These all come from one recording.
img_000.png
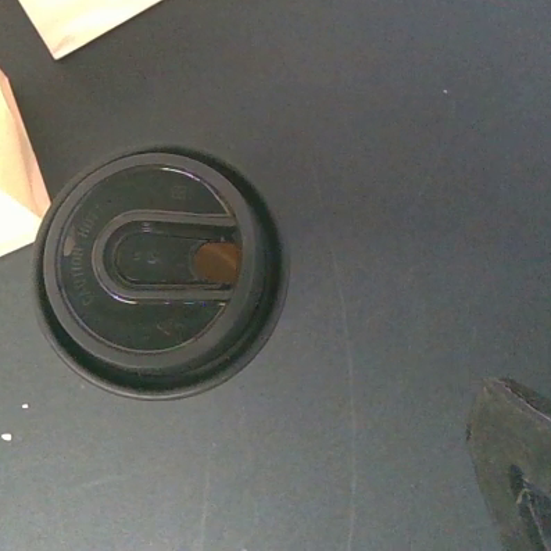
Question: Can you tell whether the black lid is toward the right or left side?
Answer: Left

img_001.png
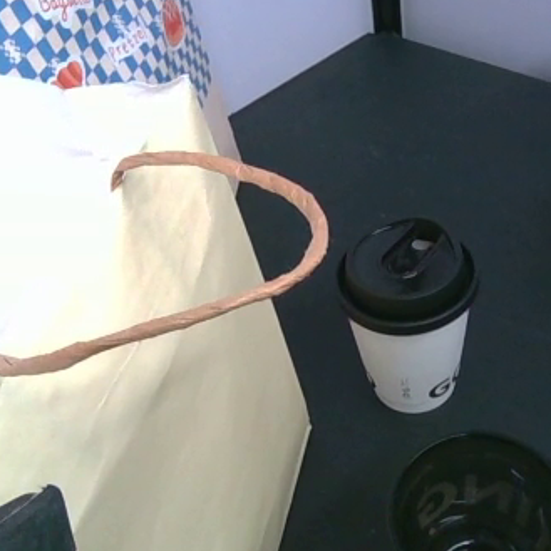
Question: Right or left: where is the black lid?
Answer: Right

